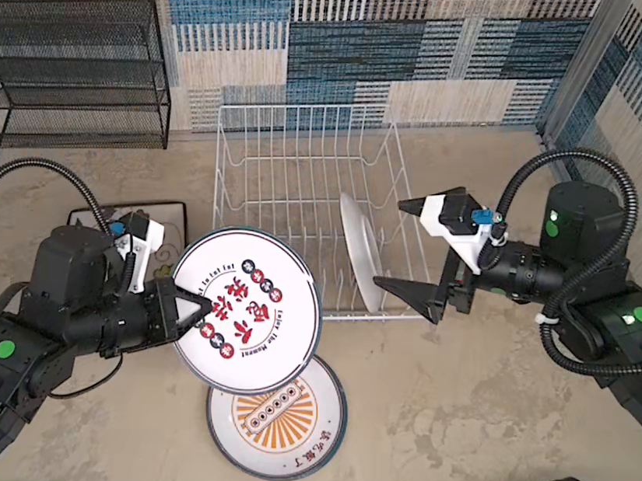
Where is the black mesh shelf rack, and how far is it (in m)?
(47, 60), 1.117 m
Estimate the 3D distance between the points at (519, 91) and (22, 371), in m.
1.089
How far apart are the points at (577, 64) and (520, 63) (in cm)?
9.6
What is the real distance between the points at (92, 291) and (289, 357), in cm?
26.7
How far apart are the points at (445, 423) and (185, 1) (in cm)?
79.6
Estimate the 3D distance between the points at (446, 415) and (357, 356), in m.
0.150
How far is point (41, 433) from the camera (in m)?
0.854
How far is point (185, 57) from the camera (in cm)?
112.6
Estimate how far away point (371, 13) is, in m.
1.060
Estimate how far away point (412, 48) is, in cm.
112.4
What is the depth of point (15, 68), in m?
1.128
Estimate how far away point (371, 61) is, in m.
1.141
